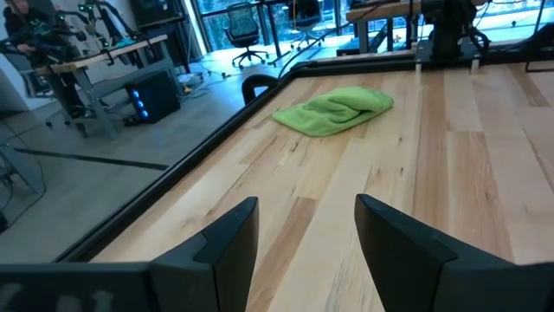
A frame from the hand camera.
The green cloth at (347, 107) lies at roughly 454 millimeters from the camera.
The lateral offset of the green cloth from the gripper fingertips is 98 millimeters to the right.
